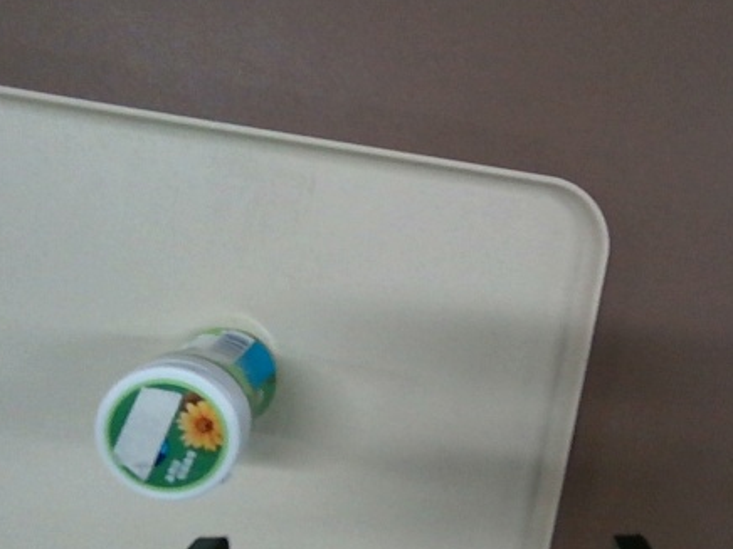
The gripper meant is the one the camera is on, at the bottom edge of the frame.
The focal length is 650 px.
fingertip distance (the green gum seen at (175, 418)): 13.4cm
